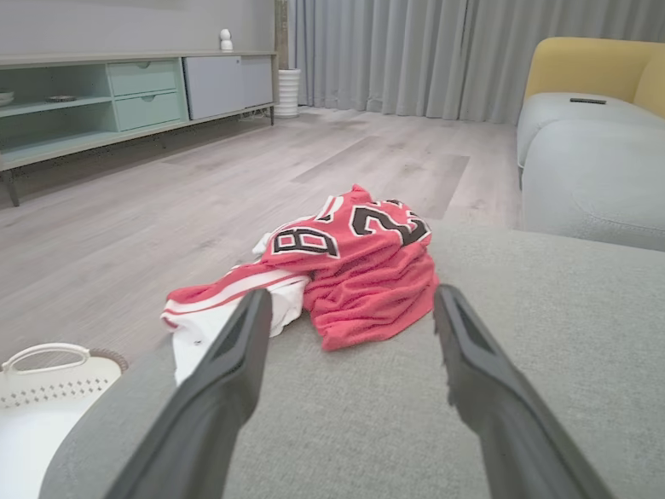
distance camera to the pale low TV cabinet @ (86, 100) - 71.2 in
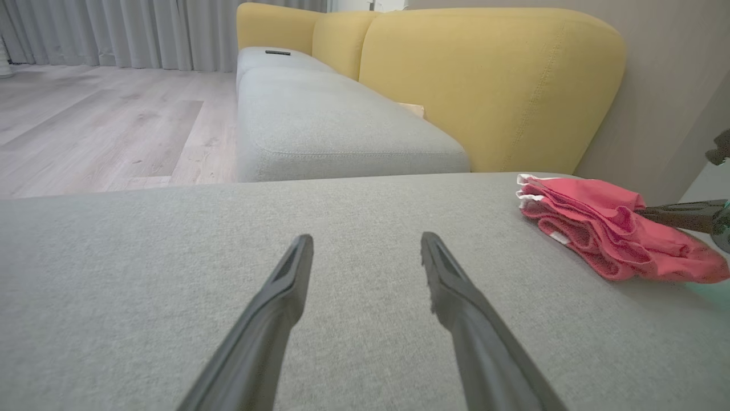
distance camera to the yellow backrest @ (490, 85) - 27.9 in
